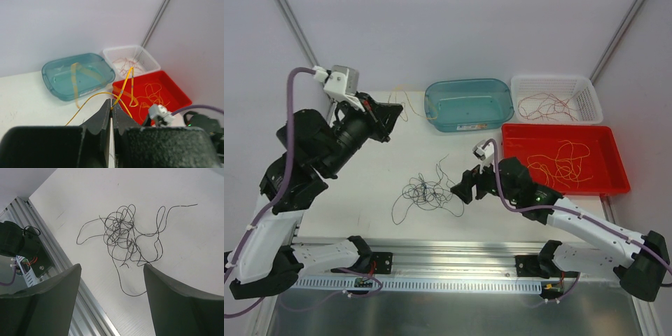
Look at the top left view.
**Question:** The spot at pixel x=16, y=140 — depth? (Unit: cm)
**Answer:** 3.2 centimetres

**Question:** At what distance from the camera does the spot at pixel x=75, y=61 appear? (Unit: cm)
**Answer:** 82.5 centimetres

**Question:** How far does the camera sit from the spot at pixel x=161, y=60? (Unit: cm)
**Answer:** 97.6 centimetres

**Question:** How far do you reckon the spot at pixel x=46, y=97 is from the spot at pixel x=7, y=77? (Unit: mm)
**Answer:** 236 millimetres

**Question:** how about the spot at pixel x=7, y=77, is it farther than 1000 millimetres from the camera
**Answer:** no

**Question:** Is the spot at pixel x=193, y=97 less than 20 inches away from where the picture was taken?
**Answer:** no

